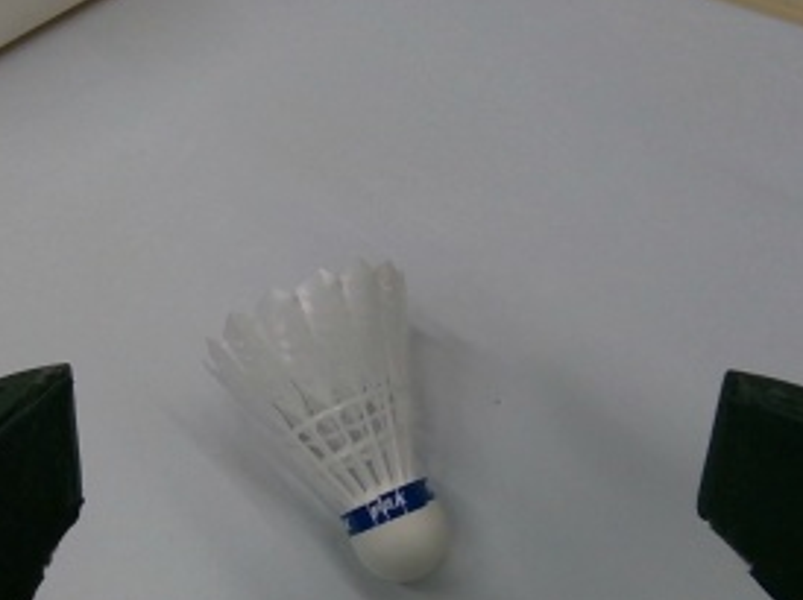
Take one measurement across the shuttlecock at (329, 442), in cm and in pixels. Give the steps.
Real size: about 6.7 cm
Opposite edges: (300, 285), (347, 538)
Apparent size = sqrt((347 - 300)^2 + (538 - 285)^2) = 257 px
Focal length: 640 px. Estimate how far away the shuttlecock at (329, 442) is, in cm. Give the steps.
Depth = focal length * real size / apparent size = 640 * 6.7 / 257 = 16.7 cm
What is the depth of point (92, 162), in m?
0.282
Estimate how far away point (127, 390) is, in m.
0.215
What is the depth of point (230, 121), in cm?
28.7
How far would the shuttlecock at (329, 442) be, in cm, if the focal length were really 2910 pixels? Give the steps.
Depth = focal length * real size / apparent size = 2910 * 6.7 / 257 = 75.9 cm
